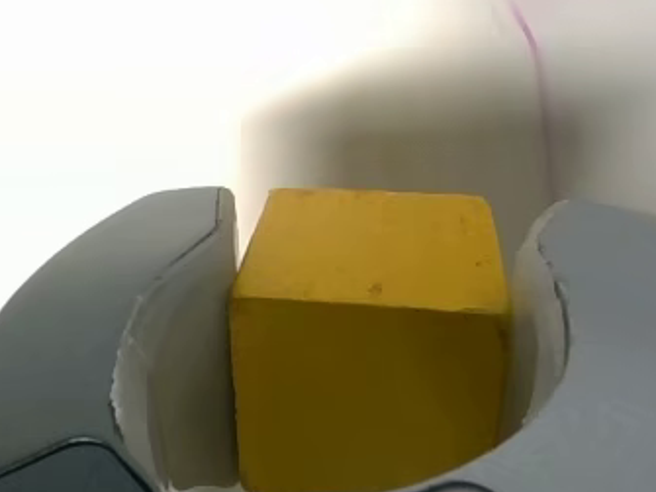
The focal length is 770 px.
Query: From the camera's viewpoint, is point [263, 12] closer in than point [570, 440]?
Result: no
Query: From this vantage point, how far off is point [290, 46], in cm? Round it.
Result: around 18 centimeters
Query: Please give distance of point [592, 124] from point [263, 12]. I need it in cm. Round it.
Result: around 8 centimeters
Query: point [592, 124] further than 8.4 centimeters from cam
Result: yes
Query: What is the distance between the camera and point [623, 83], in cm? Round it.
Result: around 18 centimeters
